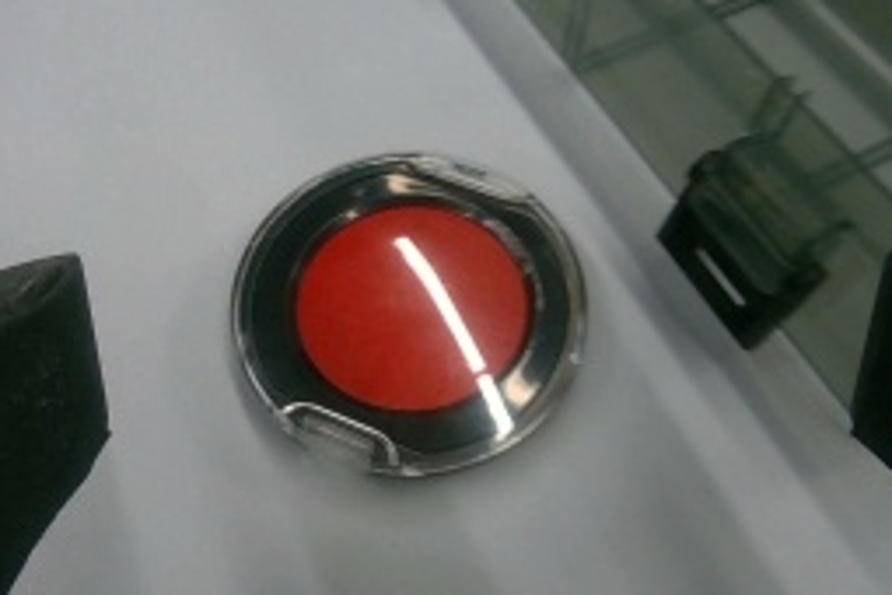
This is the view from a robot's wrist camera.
Say the depth of the round red-centred disc.
Options: 0.133 metres | 0.274 metres | 0.065 metres
Answer: 0.133 metres
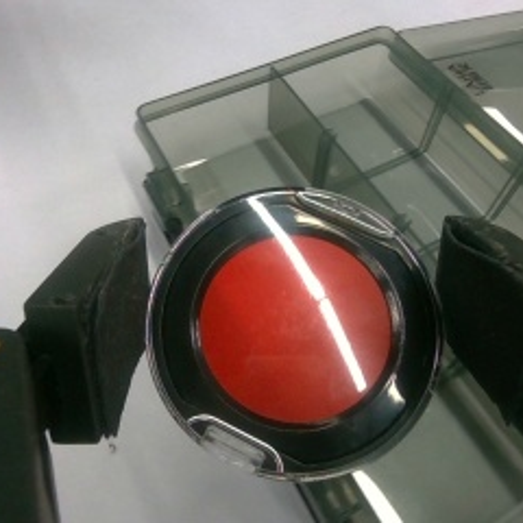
Say the depth of the round red-centred disc.
Options: 0.088 metres | 0.187 metres | 0.394 metres
Answer: 0.088 metres
